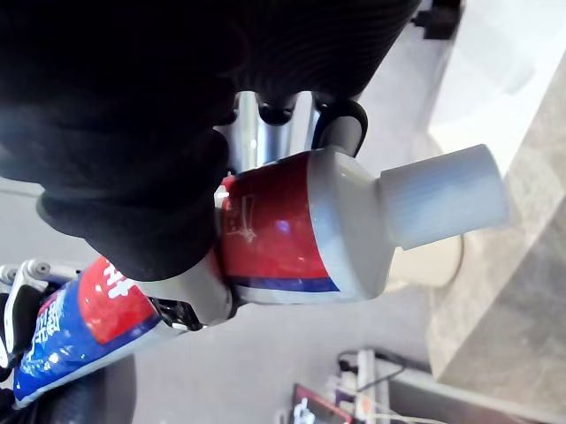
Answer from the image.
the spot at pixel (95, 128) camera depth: 4.4cm.
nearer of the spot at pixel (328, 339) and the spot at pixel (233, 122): The spot at pixel (233, 122).
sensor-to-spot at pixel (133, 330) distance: 11.2cm.
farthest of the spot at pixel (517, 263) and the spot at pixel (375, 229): The spot at pixel (517, 263).
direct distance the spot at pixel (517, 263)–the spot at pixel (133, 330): 23.5cm.
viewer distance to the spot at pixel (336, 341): 98.7cm.
